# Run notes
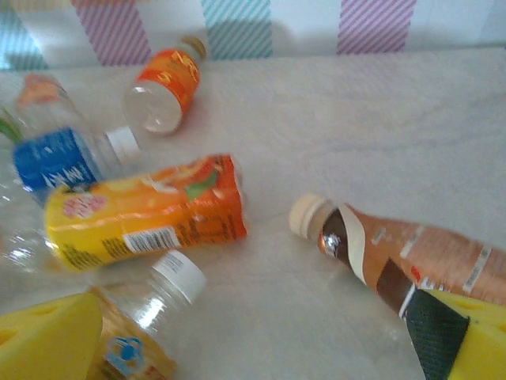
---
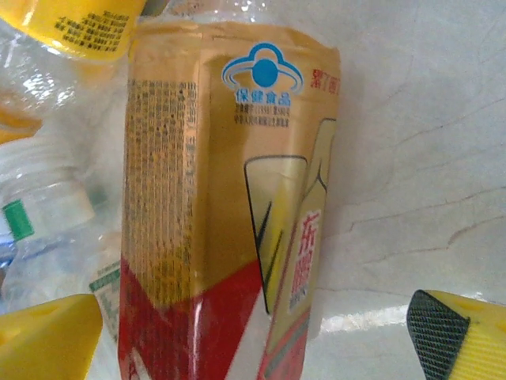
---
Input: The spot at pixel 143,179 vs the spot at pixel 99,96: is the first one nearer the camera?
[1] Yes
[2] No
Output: 1
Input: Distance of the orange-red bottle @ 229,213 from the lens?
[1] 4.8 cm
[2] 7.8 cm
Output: 2
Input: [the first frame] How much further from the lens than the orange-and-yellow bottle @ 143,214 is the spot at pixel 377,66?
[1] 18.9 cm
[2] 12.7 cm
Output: 1
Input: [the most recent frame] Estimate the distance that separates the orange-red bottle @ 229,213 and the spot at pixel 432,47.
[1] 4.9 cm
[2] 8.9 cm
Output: 2
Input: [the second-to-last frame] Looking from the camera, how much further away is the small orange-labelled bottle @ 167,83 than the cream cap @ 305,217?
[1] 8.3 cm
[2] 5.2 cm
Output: 1
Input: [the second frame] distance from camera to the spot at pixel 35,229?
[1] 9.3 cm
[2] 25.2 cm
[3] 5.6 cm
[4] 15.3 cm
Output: 4
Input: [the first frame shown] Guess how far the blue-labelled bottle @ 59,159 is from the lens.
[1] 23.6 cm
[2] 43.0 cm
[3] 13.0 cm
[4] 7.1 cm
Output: 1
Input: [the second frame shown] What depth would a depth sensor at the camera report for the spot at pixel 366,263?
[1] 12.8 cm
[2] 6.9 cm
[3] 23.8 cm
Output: 1
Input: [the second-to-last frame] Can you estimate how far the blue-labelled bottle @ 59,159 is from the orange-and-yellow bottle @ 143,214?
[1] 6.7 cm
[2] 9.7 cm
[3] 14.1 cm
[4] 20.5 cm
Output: 2
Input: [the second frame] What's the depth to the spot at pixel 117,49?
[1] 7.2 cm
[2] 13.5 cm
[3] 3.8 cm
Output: 2
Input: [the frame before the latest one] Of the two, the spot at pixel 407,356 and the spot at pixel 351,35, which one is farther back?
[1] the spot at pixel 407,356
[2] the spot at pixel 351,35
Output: 2
